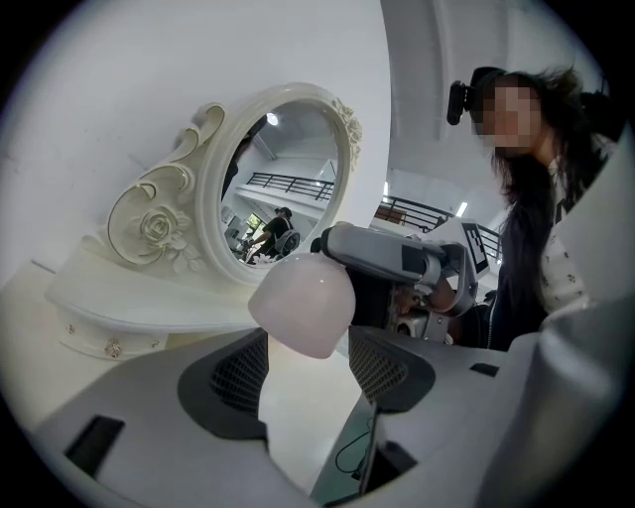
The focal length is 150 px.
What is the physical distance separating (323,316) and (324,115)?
0.559 metres

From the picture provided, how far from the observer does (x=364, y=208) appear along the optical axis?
93.9cm

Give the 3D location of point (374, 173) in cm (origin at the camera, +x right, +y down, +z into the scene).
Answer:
(37.9, -52.0, 86.0)

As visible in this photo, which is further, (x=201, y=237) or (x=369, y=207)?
(x=369, y=207)

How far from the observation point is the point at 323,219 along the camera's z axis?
622 mm

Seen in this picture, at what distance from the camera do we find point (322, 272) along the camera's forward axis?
0.308ft

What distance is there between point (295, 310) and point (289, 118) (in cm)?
43.9

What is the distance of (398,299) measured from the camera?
0.124m

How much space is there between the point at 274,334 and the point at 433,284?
0.129 m

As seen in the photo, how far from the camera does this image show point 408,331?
11.1cm

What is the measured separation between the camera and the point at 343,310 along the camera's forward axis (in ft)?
0.308

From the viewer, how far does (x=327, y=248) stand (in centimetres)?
10.2

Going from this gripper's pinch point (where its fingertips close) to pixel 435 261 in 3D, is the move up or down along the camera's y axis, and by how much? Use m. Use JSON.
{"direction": "up", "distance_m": 0.047}

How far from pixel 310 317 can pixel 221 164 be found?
0.959ft

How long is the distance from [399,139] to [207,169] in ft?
17.041

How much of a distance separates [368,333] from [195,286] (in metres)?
0.349

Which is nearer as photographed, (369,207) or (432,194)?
(369,207)

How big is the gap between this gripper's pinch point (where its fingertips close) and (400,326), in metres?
0.072

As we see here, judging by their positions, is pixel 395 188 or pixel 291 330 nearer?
pixel 291 330

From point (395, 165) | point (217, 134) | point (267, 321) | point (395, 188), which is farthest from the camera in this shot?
point (395, 188)

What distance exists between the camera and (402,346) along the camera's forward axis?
0.191 feet

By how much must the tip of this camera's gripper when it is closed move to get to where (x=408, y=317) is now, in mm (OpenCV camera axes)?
(74, 4, 5)

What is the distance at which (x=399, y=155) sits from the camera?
146.64 inches

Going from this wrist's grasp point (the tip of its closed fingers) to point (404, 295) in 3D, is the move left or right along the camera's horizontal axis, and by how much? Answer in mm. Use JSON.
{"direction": "right", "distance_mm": 74}

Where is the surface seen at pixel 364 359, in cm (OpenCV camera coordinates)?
(3.0, 6.4, 7.7)

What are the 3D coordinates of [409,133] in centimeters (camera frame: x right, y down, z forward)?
(262.4, -338.2, 311.6)

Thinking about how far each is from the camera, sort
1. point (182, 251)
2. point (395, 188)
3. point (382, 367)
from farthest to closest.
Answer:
point (395, 188)
point (182, 251)
point (382, 367)
